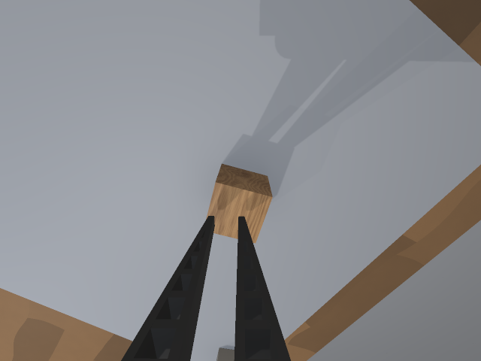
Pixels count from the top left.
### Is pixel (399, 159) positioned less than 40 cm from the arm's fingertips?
Yep.

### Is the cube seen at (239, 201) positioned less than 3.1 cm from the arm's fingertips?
Yep.

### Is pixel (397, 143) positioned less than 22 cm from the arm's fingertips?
Yep.

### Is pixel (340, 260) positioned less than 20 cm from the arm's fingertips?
Yep.

